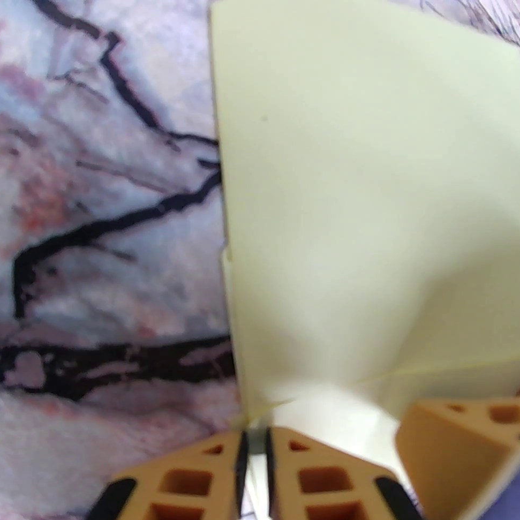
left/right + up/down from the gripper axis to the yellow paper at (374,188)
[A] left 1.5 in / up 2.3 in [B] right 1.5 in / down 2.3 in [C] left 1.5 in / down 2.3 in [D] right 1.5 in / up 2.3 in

D

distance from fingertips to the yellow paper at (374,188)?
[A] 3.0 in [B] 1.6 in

A

